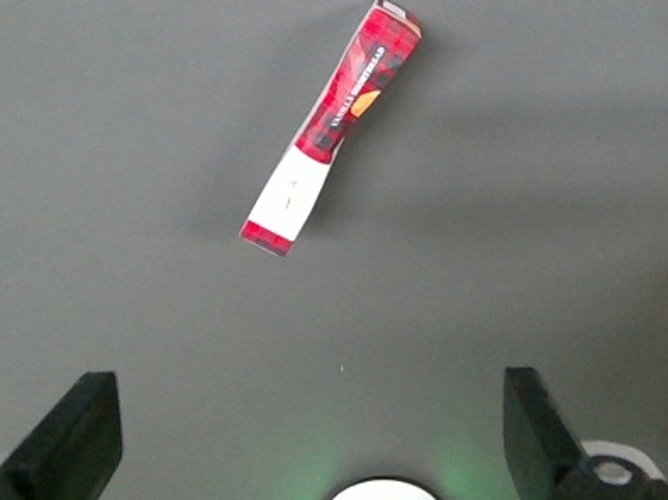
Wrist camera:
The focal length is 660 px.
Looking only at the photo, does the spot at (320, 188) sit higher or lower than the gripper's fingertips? Higher
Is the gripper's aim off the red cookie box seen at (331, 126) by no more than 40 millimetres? Yes
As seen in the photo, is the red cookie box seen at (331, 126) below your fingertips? No
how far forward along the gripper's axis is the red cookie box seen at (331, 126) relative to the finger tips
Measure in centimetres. About 36 centimetres
